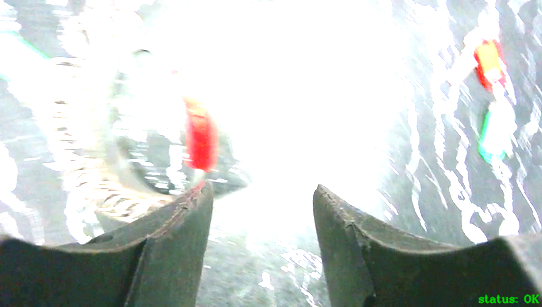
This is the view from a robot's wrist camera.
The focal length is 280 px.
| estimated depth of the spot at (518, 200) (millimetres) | 284 |
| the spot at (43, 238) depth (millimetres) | 202 |
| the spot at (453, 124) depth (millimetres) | 255 |
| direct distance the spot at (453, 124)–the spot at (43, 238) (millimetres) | 356 |
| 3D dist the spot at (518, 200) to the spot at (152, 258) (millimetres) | 362 |
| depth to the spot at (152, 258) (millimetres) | 71 |
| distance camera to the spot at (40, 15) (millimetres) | 182 |
